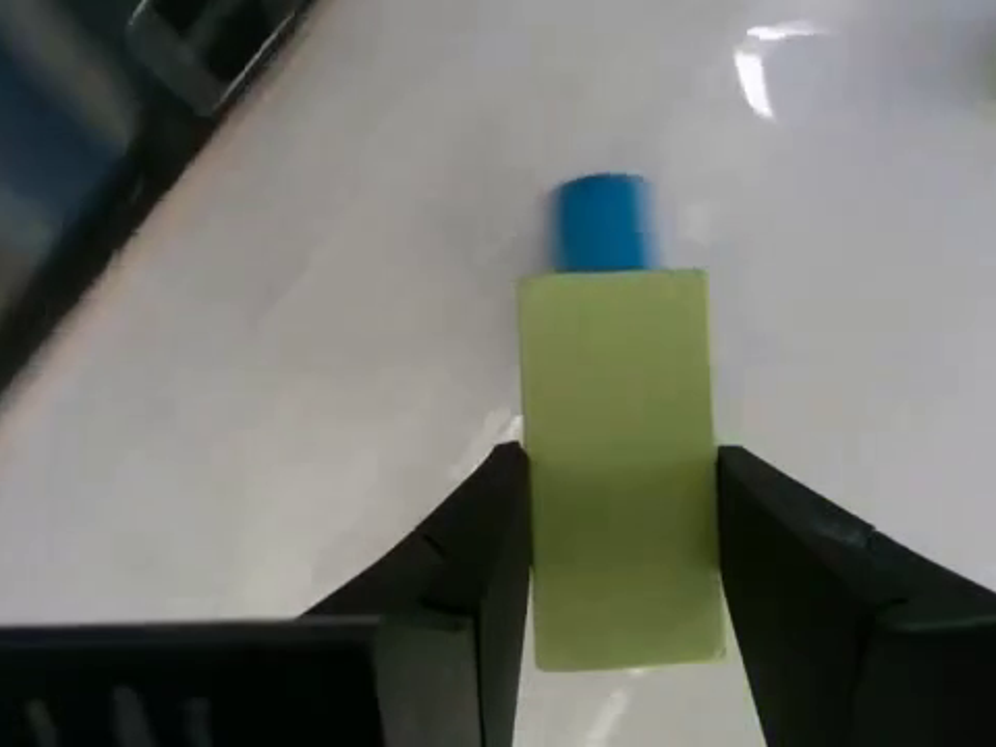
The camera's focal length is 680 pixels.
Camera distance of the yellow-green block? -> That's 10.0 cm.
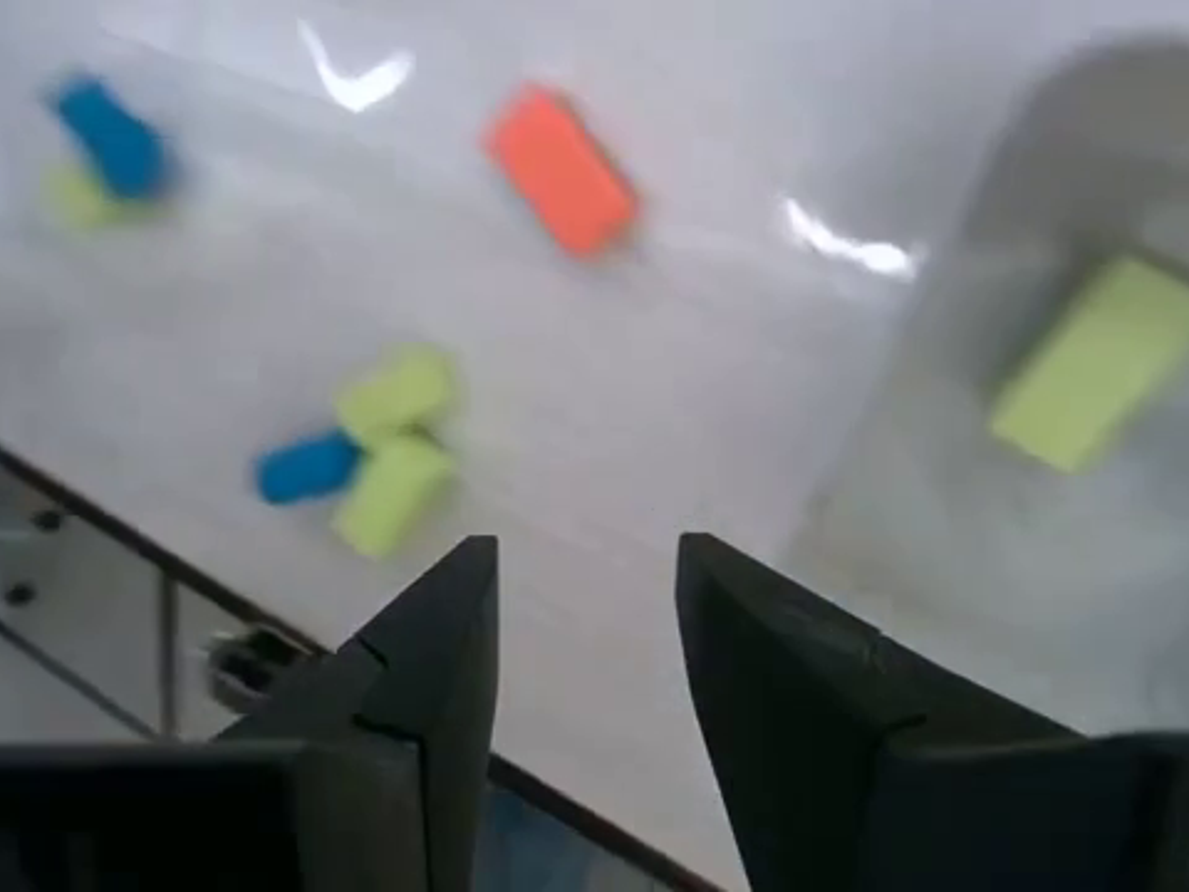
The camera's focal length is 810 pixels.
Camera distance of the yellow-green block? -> That's 23.1 cm.
